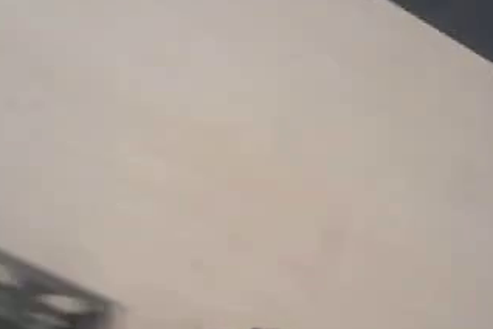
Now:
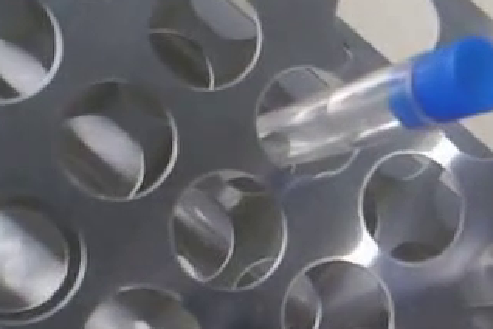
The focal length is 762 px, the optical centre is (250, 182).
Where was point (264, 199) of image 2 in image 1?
out of view
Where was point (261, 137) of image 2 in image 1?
out of view
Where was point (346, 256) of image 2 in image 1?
out of view
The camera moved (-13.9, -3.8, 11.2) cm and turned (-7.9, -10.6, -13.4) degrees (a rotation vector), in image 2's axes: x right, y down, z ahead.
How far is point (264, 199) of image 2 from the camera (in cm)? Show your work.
Same point in image 1: out of view, so can't triangulate
Estimated depth ≈ 14.0 cm
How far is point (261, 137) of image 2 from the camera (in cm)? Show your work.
Same point in image 1: out of view, so can't triangulate
Estimated depth ≈ 14.1 cm
